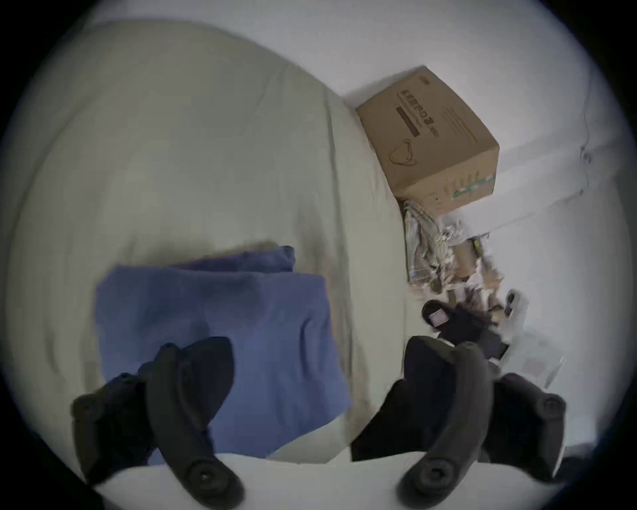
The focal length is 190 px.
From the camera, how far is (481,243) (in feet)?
6.818

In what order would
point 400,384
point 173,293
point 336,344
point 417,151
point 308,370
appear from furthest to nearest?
point 417,151 → point 400,384 → point 336,344 → point 308,370 → point 173,293

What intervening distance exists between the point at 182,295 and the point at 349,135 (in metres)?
0.689

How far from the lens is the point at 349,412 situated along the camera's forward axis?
0.225 meters

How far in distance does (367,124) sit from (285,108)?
649 mm

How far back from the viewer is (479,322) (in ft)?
0.544

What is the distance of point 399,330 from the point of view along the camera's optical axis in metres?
0.401

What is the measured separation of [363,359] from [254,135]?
0.415m

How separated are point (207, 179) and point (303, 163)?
7.55 inches

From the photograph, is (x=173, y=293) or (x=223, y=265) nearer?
(x=173, y=293)

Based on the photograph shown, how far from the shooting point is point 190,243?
0.525 feet

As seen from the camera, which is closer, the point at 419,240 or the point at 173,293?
the point at 173,293

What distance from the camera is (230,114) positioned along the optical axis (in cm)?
23.4

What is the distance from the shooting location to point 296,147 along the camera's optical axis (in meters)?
0.329

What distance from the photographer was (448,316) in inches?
8.07

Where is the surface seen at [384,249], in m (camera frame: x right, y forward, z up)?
(0.167, 0.458, 0.017)

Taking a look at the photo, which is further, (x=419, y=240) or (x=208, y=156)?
(x=419, y=240)

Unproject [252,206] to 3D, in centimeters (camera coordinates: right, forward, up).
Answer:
(-8.3, 22.5, 6.3)

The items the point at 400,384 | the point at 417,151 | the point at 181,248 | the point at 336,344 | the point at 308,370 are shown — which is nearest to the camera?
the point at 181,248

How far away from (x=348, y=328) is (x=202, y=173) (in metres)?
0.298

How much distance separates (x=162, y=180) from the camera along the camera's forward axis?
0.482 ft

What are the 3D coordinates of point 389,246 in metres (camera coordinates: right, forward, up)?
(0.193, 0.489, 0.025)

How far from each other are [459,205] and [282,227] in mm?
1109
